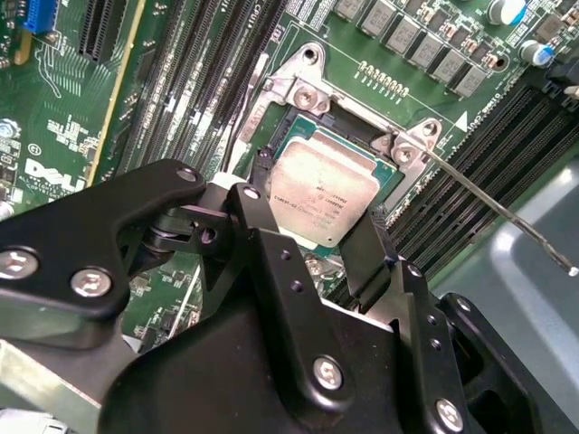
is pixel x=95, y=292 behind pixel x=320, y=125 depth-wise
no
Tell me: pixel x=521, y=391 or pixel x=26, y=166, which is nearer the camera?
pixel x=521, y=391
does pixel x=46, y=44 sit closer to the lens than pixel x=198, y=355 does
no
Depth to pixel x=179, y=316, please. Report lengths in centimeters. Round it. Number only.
20
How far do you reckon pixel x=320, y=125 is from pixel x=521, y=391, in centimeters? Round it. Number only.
11
